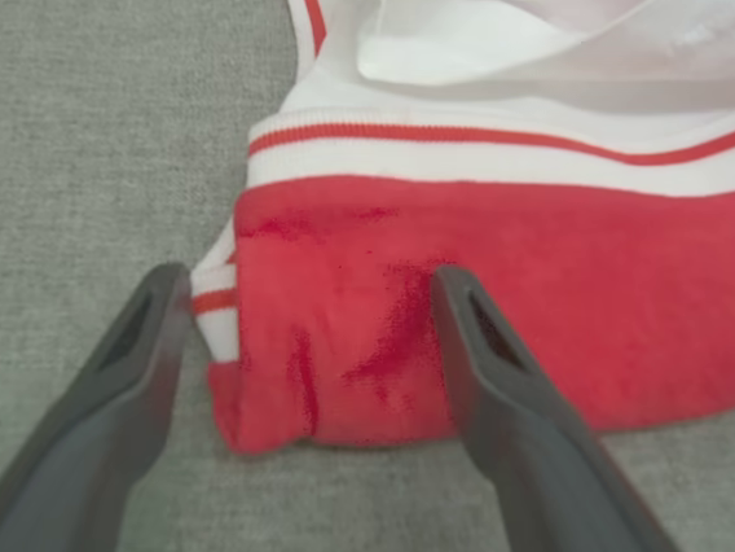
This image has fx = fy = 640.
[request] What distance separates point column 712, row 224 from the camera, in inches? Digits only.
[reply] 5.2
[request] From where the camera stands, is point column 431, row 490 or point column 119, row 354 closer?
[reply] point column 119, row 354
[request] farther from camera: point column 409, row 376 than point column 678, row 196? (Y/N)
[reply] N.
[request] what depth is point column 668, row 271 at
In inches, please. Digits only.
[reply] 4.9
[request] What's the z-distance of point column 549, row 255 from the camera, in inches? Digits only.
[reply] 4.8
